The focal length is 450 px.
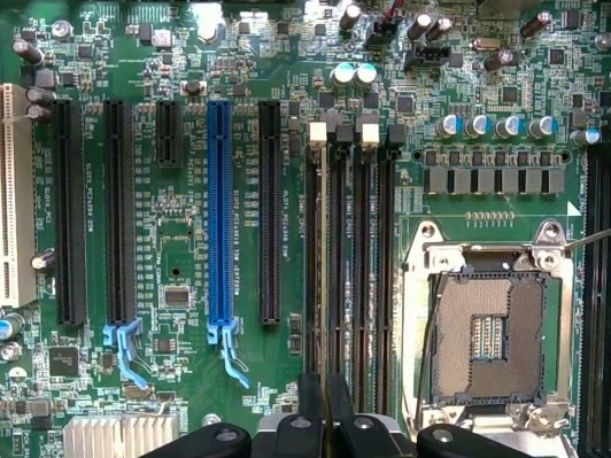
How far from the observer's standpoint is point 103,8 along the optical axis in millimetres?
180

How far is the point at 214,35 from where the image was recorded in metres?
0.185

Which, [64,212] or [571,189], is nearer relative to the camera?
[64,212]

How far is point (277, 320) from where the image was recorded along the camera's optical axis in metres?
0.191

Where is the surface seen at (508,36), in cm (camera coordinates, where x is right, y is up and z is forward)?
(8.8, 8.4, 19.7)

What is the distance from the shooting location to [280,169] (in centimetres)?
19.1

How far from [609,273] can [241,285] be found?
0.165 metres

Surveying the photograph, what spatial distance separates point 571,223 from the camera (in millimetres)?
205

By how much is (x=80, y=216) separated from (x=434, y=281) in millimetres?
154

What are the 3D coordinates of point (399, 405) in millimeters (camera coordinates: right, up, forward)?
(41, -78, 203)

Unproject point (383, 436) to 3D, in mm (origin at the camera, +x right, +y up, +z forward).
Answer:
(16, -44, 98)

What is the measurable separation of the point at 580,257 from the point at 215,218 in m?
0.163

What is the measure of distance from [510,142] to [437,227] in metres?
0.050

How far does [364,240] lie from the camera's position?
196 millimetres

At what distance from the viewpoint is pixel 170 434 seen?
192mm

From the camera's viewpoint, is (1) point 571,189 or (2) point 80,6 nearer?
(2) point 80,6

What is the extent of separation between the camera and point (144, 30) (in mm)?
183

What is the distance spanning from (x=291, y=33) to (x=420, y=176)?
82 millimetres

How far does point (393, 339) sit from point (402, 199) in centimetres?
6.2

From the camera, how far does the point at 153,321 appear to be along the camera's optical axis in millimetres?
192
